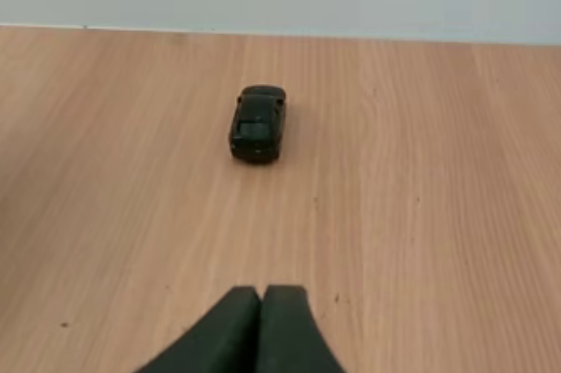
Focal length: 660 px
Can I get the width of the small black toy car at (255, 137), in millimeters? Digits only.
27

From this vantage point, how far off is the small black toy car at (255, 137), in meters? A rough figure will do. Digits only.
0.35

